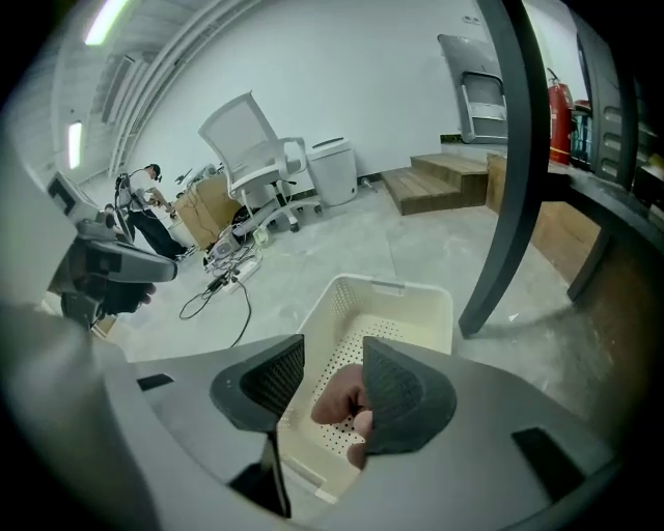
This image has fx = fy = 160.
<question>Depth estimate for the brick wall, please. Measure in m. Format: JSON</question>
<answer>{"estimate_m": null}</answer>
